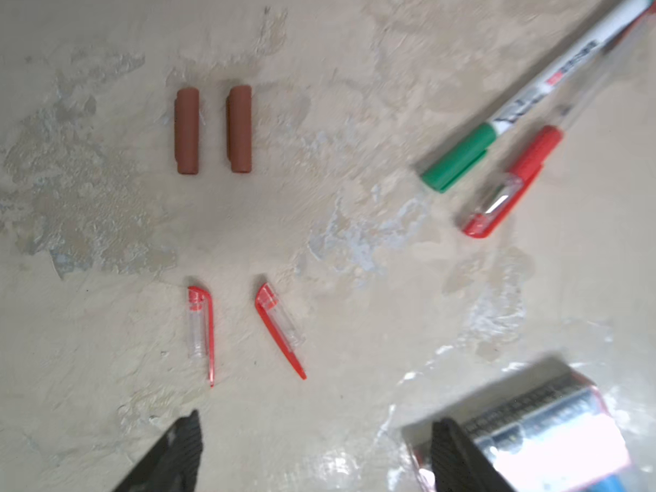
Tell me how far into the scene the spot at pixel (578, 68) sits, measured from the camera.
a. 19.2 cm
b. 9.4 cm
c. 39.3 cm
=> a
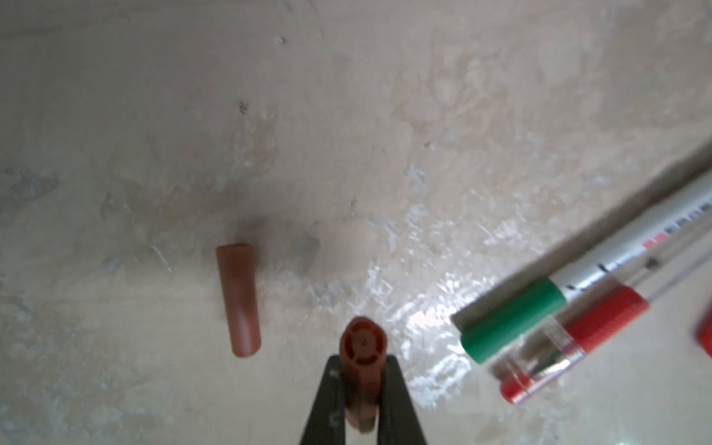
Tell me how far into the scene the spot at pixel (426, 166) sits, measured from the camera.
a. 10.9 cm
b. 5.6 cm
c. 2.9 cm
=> a
